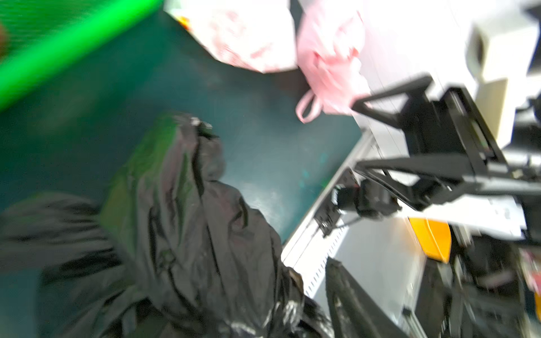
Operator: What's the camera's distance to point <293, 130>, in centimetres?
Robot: approximately 46.2 cm
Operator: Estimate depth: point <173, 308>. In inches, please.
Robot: approximately 2.6 in
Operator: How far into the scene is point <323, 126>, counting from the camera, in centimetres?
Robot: approximately 53.1 cm
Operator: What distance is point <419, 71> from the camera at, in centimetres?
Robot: approximately 50.7 cm
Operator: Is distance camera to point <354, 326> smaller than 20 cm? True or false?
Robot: true
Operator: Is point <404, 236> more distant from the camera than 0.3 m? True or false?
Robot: true
